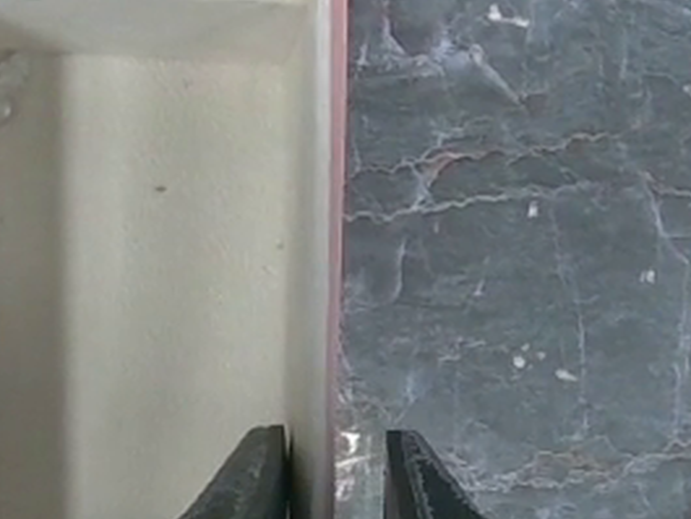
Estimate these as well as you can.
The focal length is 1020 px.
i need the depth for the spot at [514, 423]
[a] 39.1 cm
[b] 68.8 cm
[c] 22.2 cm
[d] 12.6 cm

c

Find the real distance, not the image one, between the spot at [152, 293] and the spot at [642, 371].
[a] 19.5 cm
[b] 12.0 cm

b

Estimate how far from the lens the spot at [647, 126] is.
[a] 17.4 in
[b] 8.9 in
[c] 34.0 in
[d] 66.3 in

b

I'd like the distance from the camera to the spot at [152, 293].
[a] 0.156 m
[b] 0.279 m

a

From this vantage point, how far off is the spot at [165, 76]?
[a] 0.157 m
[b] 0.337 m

a

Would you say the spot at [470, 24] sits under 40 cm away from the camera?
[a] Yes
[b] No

a

